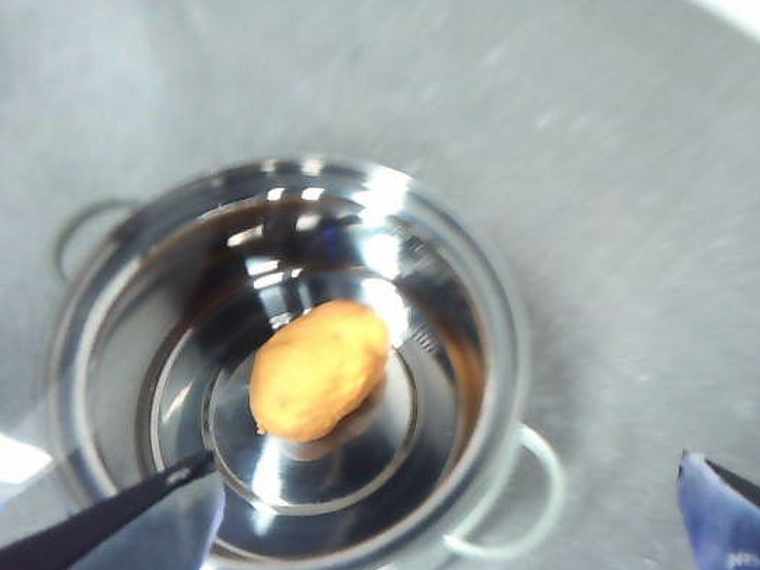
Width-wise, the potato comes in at 6.3 centimetres.
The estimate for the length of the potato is 9.2 centimetres.
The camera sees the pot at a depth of 34.8 centimetres.
